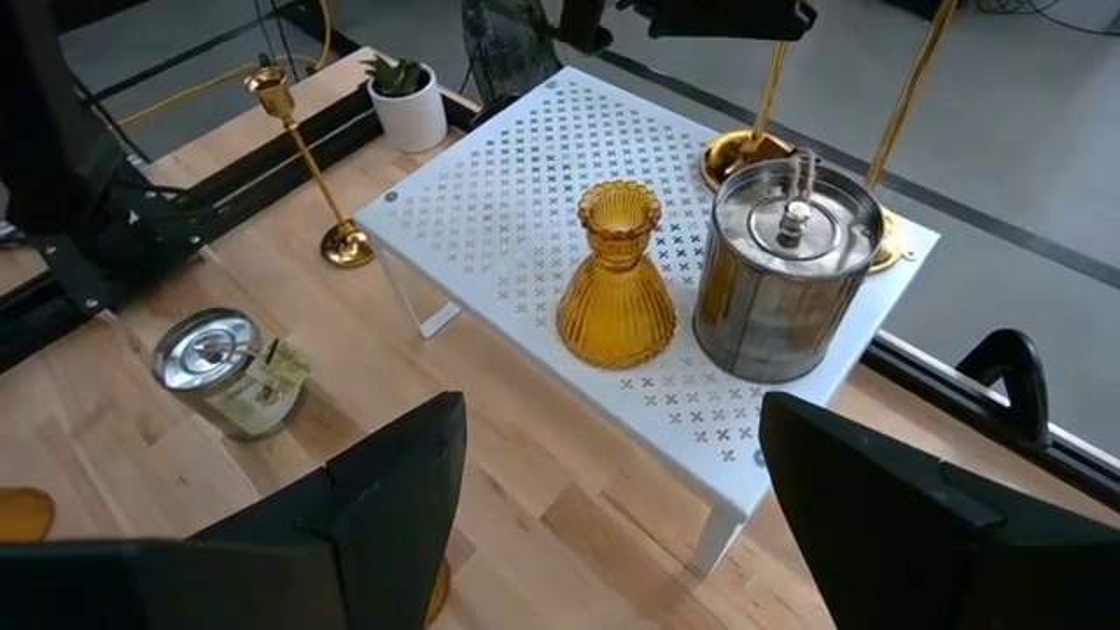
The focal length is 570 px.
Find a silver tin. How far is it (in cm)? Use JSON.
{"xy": [779, 282], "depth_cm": 24.4}
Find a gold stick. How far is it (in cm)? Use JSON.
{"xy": [935, 32], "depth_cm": 25.3}
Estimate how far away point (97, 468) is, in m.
0.469
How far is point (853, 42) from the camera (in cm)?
232.3
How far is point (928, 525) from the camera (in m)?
0.064
